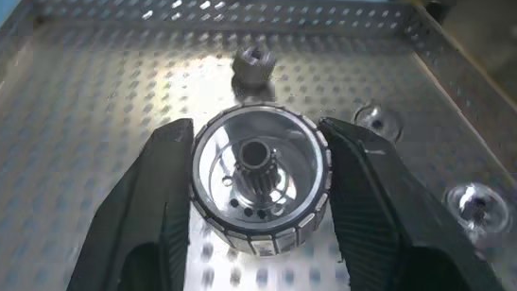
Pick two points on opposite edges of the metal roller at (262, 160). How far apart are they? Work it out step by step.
Real size ≈ 4.0 cm
Edges: (250, 252), (271, 103)
Apparent size = √((271 − 250)² + (252 − 103)²) = 150 px
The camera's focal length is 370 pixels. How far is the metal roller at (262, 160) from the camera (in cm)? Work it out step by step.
Distance from the camera = focal length × real size / apparent size = 370 × 4.0 / 150 = 9.9 cm
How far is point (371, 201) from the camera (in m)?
0.070
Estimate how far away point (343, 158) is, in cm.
8.8
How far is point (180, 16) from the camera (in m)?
0.367
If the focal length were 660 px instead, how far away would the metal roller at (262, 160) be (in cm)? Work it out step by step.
Distance from the camera = focal length × real size / apparent size = 660 × 4.0 / 150 = 17.6 cm
